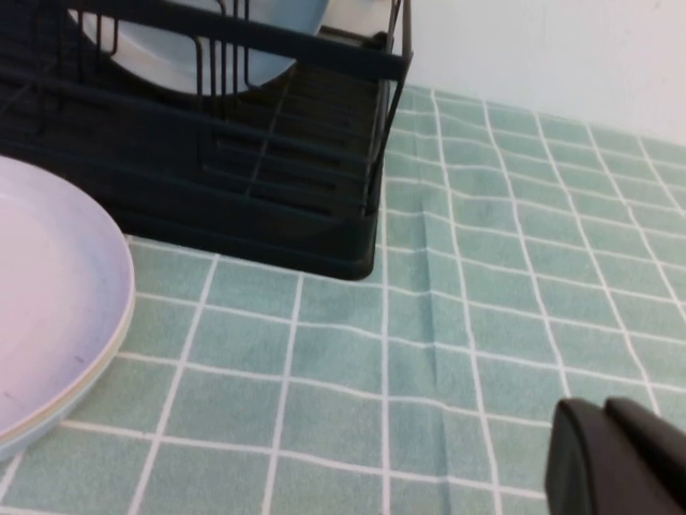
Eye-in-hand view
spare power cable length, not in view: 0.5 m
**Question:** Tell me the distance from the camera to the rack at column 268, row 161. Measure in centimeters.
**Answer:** 44.0 centimeters.

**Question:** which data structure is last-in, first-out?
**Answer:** A stack

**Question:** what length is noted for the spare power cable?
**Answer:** 0.5 m

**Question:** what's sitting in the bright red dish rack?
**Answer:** The rack is black, not red, and it has a pale round dish in it.

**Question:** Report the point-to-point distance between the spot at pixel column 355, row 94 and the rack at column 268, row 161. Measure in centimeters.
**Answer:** 14.7 centimeters.

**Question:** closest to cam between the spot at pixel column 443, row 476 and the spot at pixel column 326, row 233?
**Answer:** The spot at pixel column 443, row 476.

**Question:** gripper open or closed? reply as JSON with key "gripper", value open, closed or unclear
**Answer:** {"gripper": "unclear"}

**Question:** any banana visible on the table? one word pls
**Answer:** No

